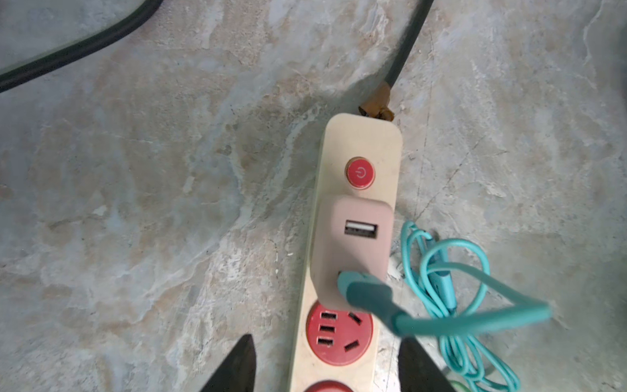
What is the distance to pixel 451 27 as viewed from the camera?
18.3 centimetres

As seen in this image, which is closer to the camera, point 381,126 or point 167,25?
point 381,126

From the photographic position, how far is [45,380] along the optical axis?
0.566 feet

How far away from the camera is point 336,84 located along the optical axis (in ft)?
0.591

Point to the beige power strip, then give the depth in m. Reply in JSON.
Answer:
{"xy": [363, 137], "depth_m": 0.150}

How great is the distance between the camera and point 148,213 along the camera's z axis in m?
0.175

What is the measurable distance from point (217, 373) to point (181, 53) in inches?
6.99

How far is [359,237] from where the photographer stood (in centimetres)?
13.6

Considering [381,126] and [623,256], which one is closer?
[381,126]

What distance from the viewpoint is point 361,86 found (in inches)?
7.10

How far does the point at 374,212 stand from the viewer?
0.454 feet

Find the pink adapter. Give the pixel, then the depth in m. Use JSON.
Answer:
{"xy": [348, 248], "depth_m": 0.137}

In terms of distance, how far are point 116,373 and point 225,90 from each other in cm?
17.8

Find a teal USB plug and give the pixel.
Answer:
(363, 290)

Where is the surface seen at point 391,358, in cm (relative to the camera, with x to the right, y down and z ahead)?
(5.2, 9.9, 17.7)

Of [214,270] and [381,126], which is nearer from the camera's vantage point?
[381,126]

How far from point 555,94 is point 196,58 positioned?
0.828ft

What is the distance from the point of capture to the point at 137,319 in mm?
174

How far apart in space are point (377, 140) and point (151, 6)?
165 millimetres

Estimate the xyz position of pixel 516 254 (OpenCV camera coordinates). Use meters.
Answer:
(0.142, 0.038, 0.181)
